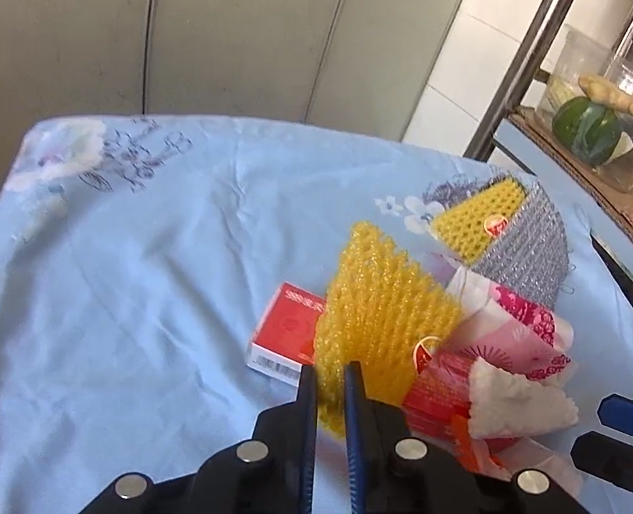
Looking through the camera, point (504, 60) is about 82.0 cm away.
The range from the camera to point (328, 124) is 98.8 cm.
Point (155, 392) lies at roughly 15.8 cm from the camera.
